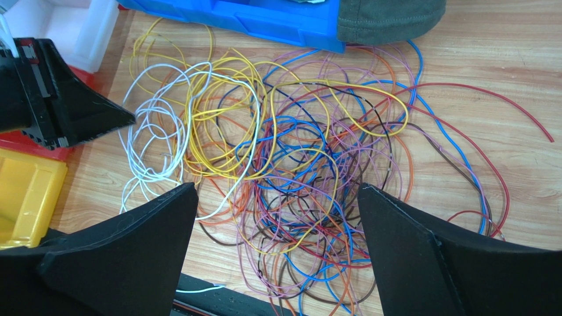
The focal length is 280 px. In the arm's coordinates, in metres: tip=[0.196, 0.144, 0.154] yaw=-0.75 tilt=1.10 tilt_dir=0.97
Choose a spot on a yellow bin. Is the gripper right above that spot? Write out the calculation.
Yellow bin: at (22, 213)
Going straight down, the gripper lands at: (319, 200)
Gap right in the image ≈ -0.364 m
Gap up in the image ≈ -0.013 m
Image right, in the arm's axes = (cos(yaw), sin(yaw)) = (cos(-0.75), sin(-0.75)) = (0.732, -0.682)
Image up, in the arm's axes = (-sin(yaw), cos(yaw)) = (0.682, 0.732)
Move = gap right · image right + gap up · image up = -0.364 · (0.732, -0.682) + (-0.013) · (0.682, 0.732) = (-0.275, 0.239) m
Goal = tip + move = (0.196, 0.144) + (-0.275, 0.239) = (-0.079, 0.383) m
Distance to move = √((-0.275)² + 0.239²) = 0.364 m
Lined up (within 0.02 m)? 0.364 ≥ 0.02, so no
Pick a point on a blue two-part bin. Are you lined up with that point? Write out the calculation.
Blue two-part bin: at (286, 21)
Going straight down, the gripper lands at: (319, 200)
Gap right in the image ≈ -0.017 m
Gap up in the image ≈ 0.165 m
Image right, in the arm's axes = (cos(yaw), sin(yaw)) = (cos(-0.75), sin(-0.75)) = (0.732, -0.682)
Image up, in the arm's axes = (-sin(yaw), cos(yaw)) = (0.682, 0.732)
Move = gap right · image right + gap up · image up = -0.017 · (0.732, -0.682) + 0.165 · (0.682, 0.732) = (0.100, 0.132) m
Goal = tip + move = (0.196, 0.144) + (0.100, 0.132) = (0.296, 0.276) m
Distance to move = √(0.100² + 0.132²) = 0.166 m
Lined up (within 0.02 m)? 0.166 ≥ 0.02, so no
